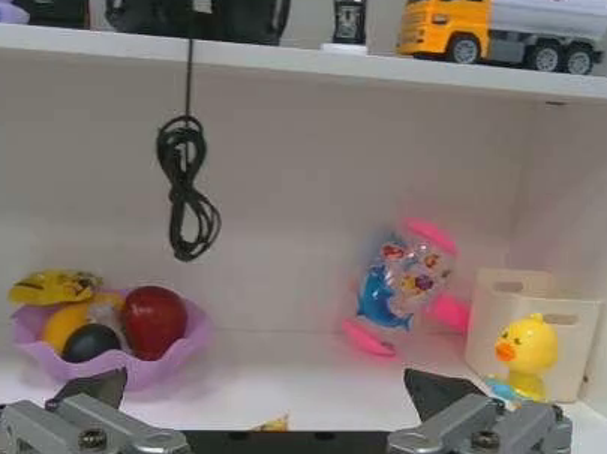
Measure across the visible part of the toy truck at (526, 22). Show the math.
Real size ≈ 20.0 cm
Endpoints: (404, 10), (605, 30)
Size in pixels = √((605 - 404)² + (30 - 10)²) = 202 px
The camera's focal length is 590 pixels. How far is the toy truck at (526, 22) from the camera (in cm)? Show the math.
Distance = focal length × real size / size in pixels = 590 × 20.0 / 202 = 58.4 cm
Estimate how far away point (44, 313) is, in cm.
65.8
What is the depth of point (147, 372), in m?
0.582
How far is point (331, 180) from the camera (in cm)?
75.2
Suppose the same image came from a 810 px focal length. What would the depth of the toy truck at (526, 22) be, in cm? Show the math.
Distance = focal length × real size / size in pixels = 810 × 20.0 / 202 = 80.2 cm
